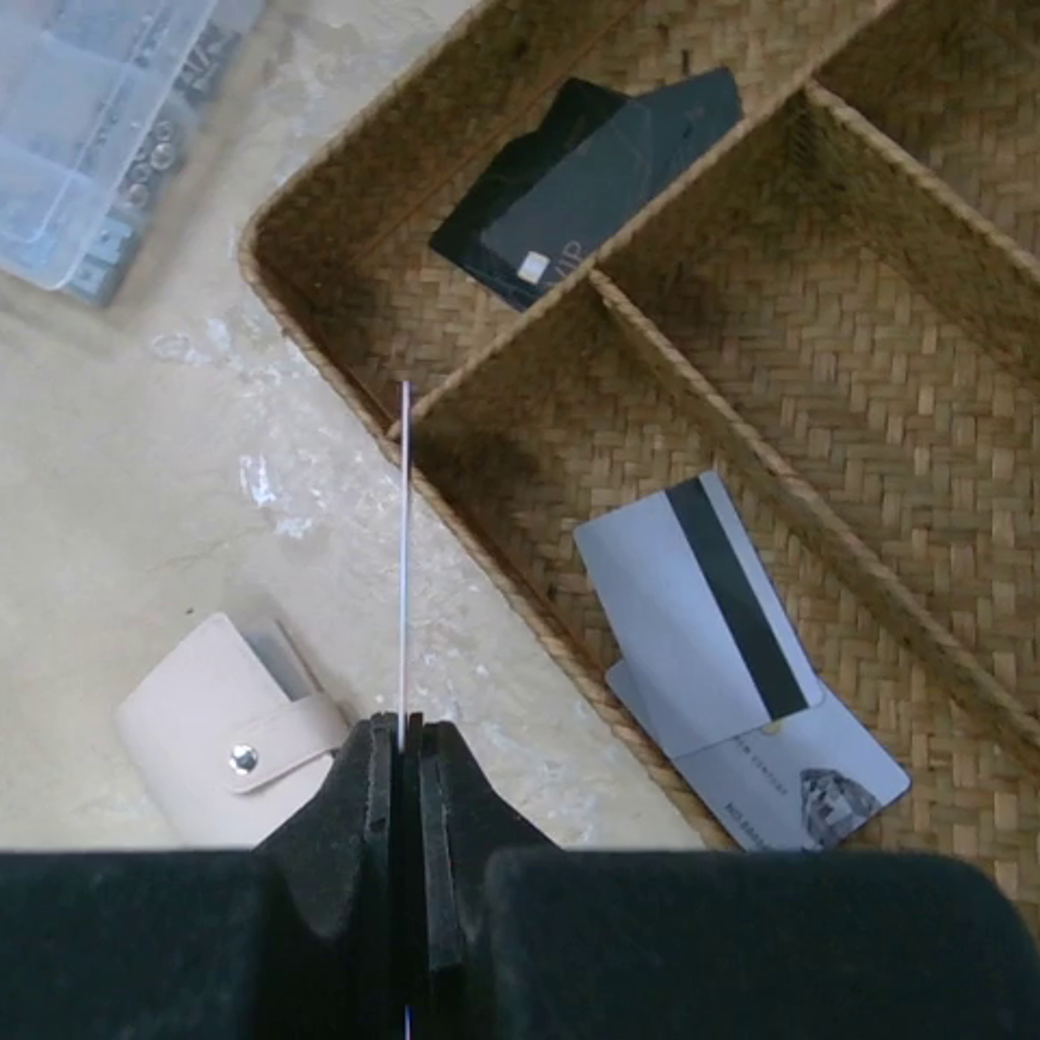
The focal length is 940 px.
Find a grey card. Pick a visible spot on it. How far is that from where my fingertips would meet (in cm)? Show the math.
Where the fingertips would meet: pixel (406, 762), depth: about 14.6 cm
Grey card: pixel (713, 655), depth: about 31.7 cm
Ahead = object depth - fingertip depth = 31.7 - 14.6 = 17.1 cm
Right of the fingertips: about 10.1 cm
Down from the fingertips: about 0.6 cm
Distance = sqrt(ahead^2 + right^2 + down^2) = sqrt(17.1^2 + 10.1^2 + 0.6^2) = 19.9 cm
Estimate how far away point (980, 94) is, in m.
0.322
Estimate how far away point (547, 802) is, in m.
0.332
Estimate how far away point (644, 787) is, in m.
0.322
